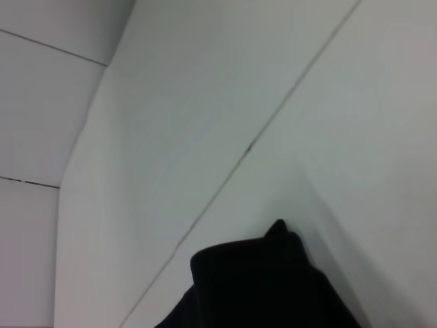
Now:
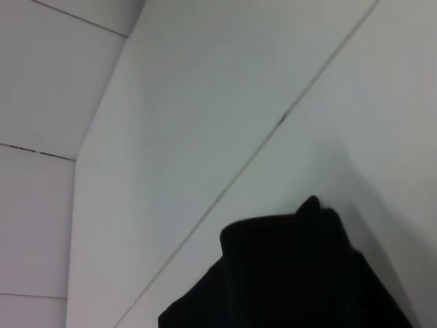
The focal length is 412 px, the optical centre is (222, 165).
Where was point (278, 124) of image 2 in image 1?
[247, 150]
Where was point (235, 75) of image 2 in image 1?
[207, 104]
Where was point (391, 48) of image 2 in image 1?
[341, 80]
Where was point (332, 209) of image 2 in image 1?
[295, 233]
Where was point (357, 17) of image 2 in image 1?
[311, 51]
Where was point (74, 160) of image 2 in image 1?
[57, 188]
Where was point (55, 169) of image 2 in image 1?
[39, 197]
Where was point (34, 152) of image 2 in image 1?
[20, 181]
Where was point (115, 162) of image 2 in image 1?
[98, 189]
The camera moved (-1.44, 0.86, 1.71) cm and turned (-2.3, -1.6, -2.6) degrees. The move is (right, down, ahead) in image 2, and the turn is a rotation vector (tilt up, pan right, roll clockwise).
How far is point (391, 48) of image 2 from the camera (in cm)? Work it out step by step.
Same point in image 1: (341, 80)
Lens distortion: small
Without the rotation = (341, 80) rotated by (2.3, 1.6, 2.6) degrees = (359, 68)
Parallax in x = 359 − 391 = -32 px
Pixels from centre = 359 − 222 = 137 px
Depth = (focal length × move right − pixels from centre × move ahead) / parallax = (412 × (-1.44) − 137 × 1.71) / (-32) = (-593.28 − 234.27) / (-32) = -827.55 / (-32) = 25.9 cm
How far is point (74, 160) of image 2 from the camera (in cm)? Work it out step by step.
Same point in image 1: (57, 188)
Lens distortion: small
Without the rotation = (57, 188) rotated by (2.3, 1.6, 2.6) degrees = (70, 164)
Parallax in x = 70 − 74 = -4 px, too small to triangulate
Depth ≈ 113.6 cm
